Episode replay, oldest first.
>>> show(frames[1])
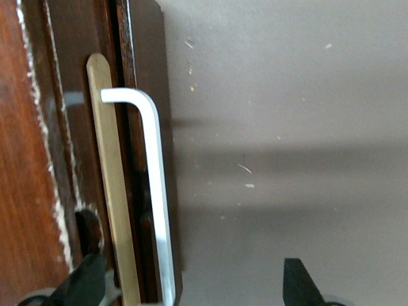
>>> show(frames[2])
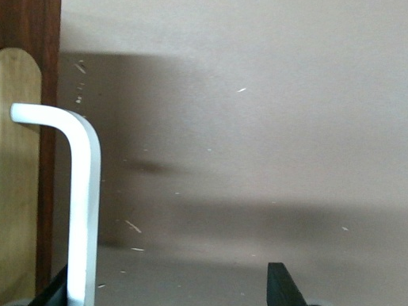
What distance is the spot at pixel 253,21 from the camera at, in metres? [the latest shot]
About 0.252 m
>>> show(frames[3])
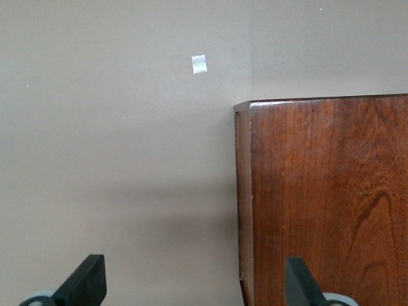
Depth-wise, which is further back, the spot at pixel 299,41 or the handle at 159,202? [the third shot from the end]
The spot at pixel 299,41
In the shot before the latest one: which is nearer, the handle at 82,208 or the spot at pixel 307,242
The handle at 82,208
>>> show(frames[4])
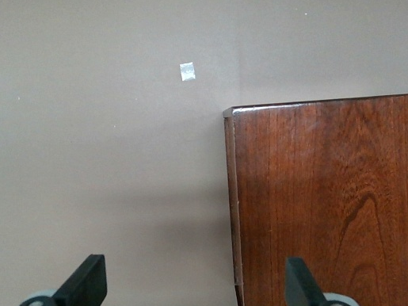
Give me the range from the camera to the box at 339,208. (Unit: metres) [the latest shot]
About 0.366 m
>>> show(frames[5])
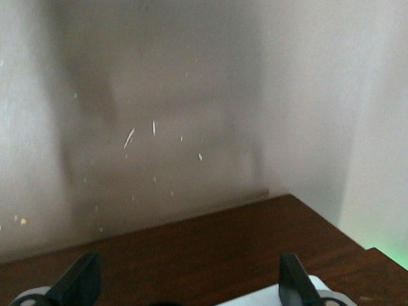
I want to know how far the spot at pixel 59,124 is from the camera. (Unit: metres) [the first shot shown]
About 0.144 m
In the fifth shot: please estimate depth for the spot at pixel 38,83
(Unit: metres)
About 0.208 m
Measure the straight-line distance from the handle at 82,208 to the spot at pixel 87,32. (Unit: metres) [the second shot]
About 0.197 m
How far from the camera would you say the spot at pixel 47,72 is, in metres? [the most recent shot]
About 0.208 m
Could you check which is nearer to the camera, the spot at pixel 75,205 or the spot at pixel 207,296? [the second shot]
The spot at pixel 75,205
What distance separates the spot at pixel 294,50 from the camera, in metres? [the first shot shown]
About 0.312 m
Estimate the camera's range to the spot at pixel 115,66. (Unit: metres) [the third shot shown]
About 0.550 m
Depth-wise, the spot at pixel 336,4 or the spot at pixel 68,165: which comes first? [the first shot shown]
The spot at pixel 68,165
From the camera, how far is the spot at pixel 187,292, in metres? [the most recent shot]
About 0.200 m
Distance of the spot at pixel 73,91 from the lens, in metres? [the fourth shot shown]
About 0.559 m
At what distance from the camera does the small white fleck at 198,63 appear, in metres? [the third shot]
About 0.549 m
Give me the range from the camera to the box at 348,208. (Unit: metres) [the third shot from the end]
About 0.365 m
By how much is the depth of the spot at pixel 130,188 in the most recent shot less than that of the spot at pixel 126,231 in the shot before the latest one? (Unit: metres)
0.327 m
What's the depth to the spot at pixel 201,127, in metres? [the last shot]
About 0.266 m
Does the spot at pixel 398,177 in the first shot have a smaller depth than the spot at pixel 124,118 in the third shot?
Yes
